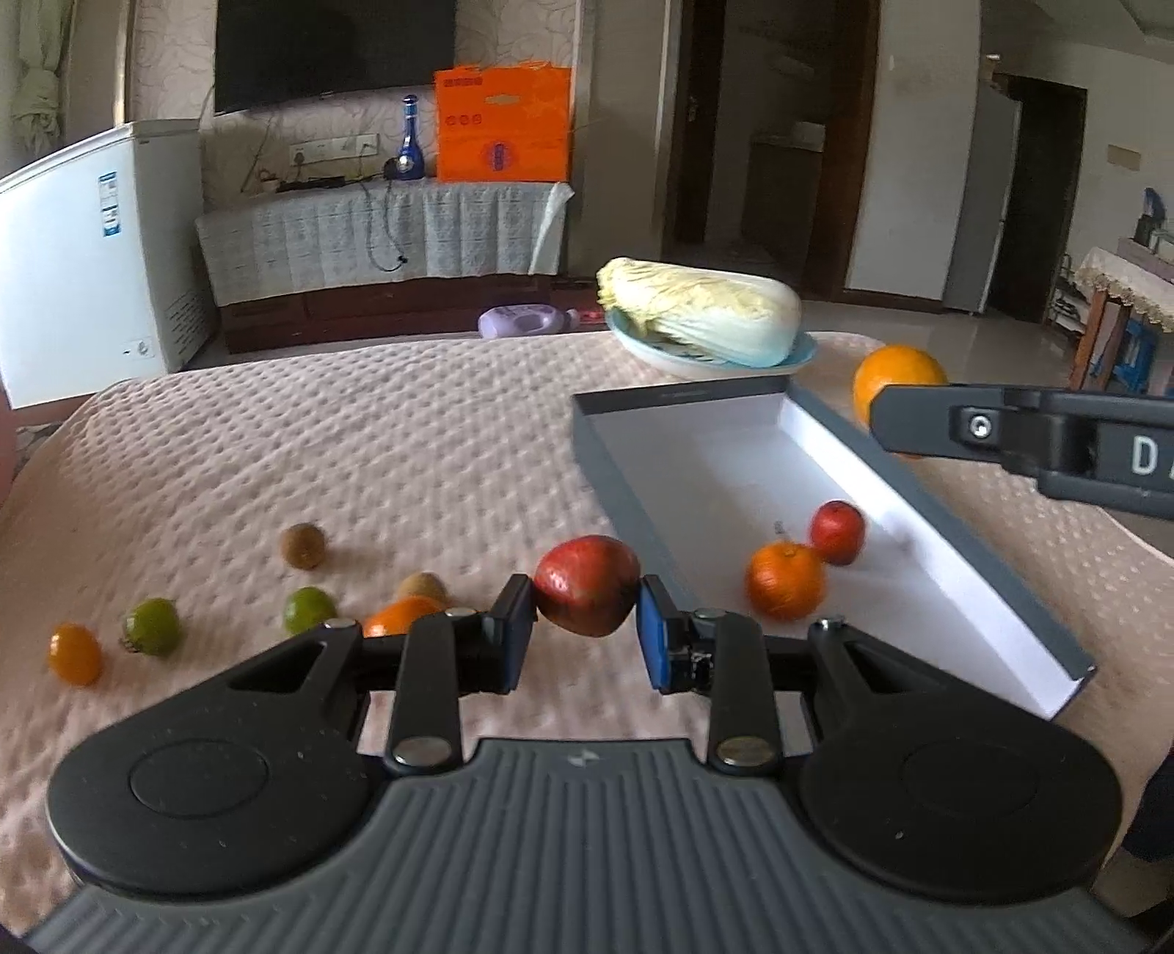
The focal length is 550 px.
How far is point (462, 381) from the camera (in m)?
0.45
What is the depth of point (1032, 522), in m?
0.32
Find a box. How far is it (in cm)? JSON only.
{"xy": [503, 120], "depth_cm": 139.2}
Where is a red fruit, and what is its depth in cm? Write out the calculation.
Position in the image: (588, 581)
Edge pixels: (564, 628), (609, 537)
Span in the image = √((609 − 564)² + (628 − 537)²) = 102 px
Actual span ≈ 2.7 cm
Depth = focal length × actual span ÷ span in the image = 550 × 2.7 ÷ 102 = 14.6 cm
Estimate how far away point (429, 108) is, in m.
1.61
